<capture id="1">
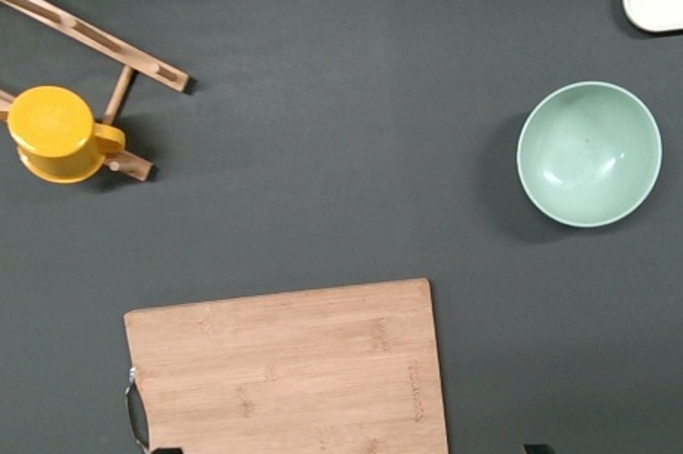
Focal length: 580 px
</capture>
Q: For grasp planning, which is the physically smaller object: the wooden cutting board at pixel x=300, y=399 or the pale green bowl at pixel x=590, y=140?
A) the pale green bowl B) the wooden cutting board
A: A
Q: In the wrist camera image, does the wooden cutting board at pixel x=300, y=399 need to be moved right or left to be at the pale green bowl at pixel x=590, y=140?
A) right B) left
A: A
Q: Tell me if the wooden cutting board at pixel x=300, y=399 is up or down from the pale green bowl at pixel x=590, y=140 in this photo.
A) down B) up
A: A
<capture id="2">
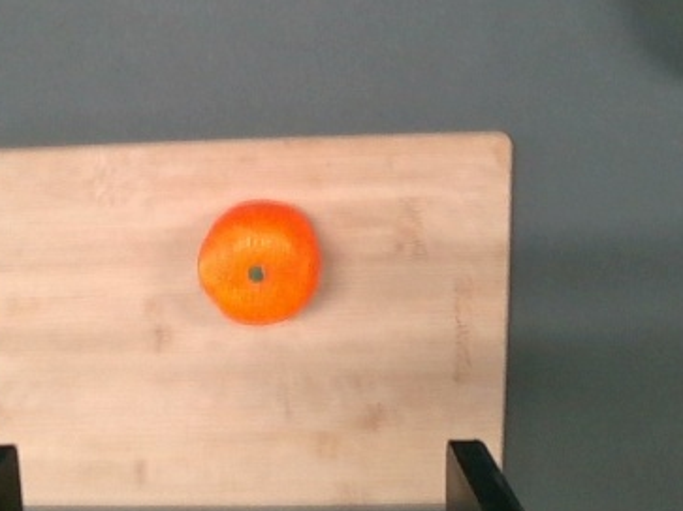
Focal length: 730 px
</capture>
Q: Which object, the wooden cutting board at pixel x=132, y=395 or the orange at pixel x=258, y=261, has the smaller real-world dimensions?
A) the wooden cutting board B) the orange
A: B
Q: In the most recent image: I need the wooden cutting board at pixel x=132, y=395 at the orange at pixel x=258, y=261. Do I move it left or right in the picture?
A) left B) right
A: B
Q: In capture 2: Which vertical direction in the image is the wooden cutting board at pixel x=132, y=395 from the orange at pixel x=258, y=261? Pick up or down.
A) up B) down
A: B
